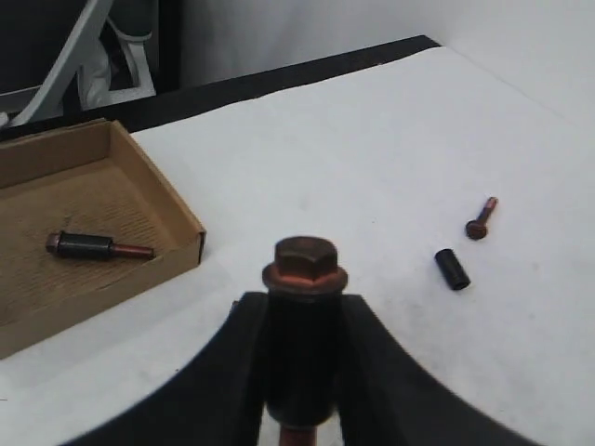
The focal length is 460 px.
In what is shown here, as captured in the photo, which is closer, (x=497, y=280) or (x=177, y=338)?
(x=177, y=338)

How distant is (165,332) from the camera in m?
0.319

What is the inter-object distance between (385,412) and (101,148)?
397mm

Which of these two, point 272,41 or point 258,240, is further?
point 272,41

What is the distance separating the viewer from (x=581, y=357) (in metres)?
0.370

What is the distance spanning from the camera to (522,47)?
639 mm

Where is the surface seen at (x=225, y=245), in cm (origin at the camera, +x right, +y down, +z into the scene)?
(-6.0, 3.5, 38.1)

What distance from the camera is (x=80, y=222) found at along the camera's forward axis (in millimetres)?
367

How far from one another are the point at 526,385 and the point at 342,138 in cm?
29.4

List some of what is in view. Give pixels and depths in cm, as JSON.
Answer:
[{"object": "black sleeve", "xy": [302, 362], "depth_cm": 10.5}, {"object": "box", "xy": [177, 208], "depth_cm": 35.0}, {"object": "loose bolt", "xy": [481, 218], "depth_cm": 45.2}]

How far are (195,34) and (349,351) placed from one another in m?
1.424

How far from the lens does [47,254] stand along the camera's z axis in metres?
0.342

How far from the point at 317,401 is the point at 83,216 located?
0.319 m

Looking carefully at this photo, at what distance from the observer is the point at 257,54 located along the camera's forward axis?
1.157 meters

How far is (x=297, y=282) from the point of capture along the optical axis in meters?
0.104

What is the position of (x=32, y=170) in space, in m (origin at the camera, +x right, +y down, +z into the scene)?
(-0.222, -0.027, 0.386)

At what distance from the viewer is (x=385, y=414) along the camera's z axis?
0.068m

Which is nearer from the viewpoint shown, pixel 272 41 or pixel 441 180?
pixel 441 180
